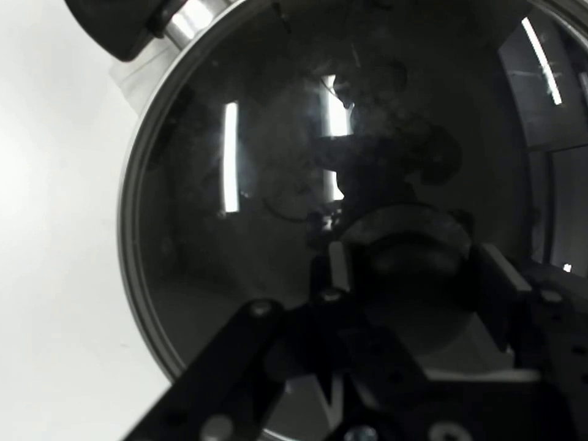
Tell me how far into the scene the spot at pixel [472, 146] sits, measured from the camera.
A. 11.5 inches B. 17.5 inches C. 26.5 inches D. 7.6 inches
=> D.
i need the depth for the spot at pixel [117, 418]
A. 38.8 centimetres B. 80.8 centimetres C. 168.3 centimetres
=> A.
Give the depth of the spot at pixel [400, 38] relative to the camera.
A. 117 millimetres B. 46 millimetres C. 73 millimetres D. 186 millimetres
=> D.
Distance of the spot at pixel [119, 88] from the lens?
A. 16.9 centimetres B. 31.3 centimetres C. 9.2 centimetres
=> B.
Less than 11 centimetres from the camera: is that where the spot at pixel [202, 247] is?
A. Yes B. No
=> B.
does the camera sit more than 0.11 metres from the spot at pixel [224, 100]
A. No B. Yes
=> B.
